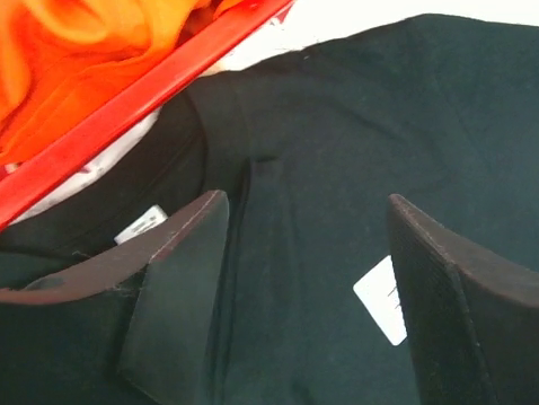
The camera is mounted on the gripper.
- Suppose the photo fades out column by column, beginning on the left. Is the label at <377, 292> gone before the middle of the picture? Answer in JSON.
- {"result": "no"}
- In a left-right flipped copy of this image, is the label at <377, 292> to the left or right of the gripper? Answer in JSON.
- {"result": "left"}
